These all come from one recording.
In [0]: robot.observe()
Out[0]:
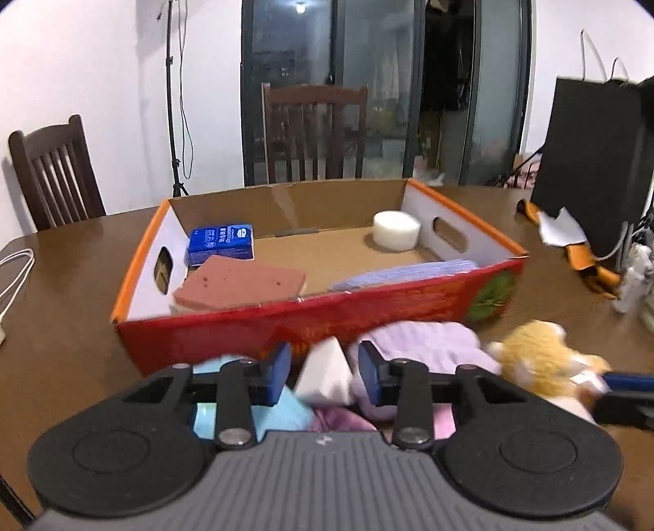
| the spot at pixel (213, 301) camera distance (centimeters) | 23.0 |
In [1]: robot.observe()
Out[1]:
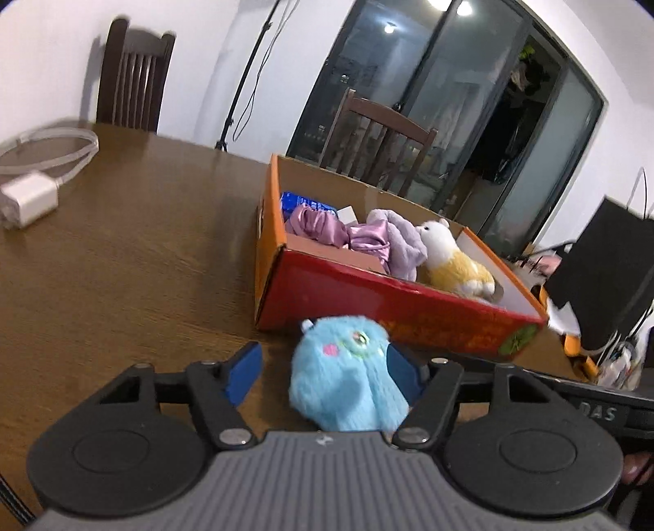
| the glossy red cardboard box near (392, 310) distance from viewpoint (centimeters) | 22.3 |
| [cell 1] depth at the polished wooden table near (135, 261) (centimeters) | 21.5 |
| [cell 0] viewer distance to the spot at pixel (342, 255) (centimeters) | 36.2 |
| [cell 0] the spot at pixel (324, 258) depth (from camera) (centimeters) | 35.4 |
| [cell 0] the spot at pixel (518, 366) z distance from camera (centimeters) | 17.6 |
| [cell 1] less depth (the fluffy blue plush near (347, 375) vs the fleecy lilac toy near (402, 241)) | fluffy blue plush |
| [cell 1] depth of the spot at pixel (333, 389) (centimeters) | 16.1 |
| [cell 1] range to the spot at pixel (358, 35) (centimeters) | 146.2 |
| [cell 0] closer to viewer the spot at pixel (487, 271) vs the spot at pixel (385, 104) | spot at pixel (487, 271) |
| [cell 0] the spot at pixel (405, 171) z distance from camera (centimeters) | 212.5 |
